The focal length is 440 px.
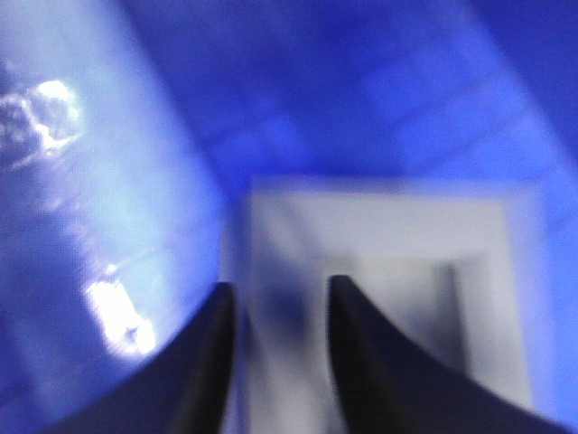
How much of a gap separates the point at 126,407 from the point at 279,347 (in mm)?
77

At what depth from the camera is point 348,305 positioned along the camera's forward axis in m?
0.112

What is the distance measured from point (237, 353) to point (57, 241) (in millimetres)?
114

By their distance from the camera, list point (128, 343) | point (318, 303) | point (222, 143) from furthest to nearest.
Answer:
point (222, 143), point (128, 343), point (318, 303)

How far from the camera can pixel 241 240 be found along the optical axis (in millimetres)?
180

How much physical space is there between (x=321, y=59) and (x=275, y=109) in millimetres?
42

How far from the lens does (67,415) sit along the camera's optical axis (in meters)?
0.063

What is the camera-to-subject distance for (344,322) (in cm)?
11.8

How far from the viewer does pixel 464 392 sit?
7.1cm

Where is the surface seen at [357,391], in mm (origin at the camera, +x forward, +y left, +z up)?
(112, -20, -48)

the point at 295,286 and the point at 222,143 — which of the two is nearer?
the point at 295,286

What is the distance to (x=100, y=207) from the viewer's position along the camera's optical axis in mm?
209

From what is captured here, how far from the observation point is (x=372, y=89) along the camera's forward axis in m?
0.251

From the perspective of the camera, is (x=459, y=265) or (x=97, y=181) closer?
(x=459, y=265)

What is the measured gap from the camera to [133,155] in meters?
0.216

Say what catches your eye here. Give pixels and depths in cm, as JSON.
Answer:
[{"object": "bin floor", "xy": [361, 81], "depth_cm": 25.1}]

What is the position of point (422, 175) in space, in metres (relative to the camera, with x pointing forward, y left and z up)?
(0.241, -0.078, 0.012)

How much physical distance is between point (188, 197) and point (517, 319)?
0.146 m
